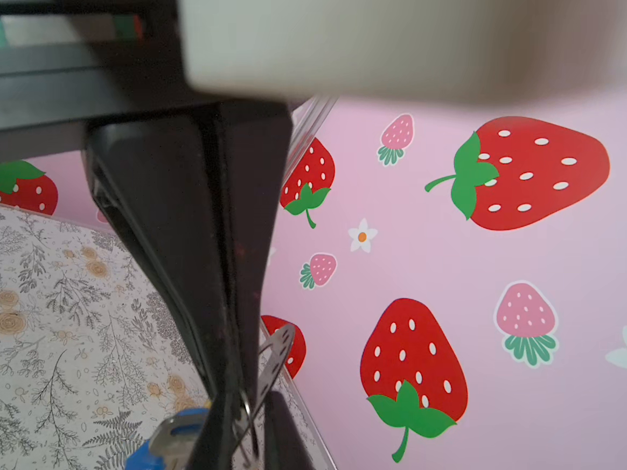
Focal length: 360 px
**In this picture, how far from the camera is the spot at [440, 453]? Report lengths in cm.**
57.4 centimeters

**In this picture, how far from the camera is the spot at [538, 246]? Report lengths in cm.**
55.6 centimeters

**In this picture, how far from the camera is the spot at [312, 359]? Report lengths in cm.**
74.6 centimeters

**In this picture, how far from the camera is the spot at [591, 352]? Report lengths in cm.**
50.3 centimeters

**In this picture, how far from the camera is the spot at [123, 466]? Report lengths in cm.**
39.7 centimeters

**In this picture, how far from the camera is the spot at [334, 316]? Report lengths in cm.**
73.5 centimeters

